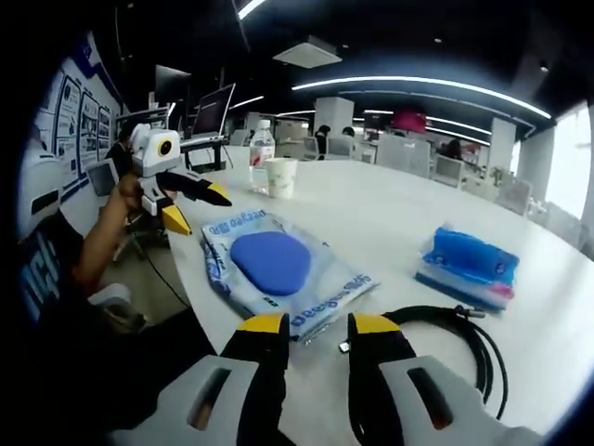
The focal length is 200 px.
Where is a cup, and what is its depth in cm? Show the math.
Pixel: (280, 177)
Edge pixels: (276, 197), (282, 158)
Span in pixels = sqrt((282 - 276)^2 + (197 - 158)^2) = 39 px
Real span: about 8.6 cm
Depth = focal length * real span / span in pixels = 200 * 8.6 / 39 = 44.1 cm
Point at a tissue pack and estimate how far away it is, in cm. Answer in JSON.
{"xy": [469, 260], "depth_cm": 17.9}
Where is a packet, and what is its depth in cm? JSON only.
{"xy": [278, 265], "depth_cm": 19.7}
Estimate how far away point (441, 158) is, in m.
2.193
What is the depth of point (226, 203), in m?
0.280
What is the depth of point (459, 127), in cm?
357.0
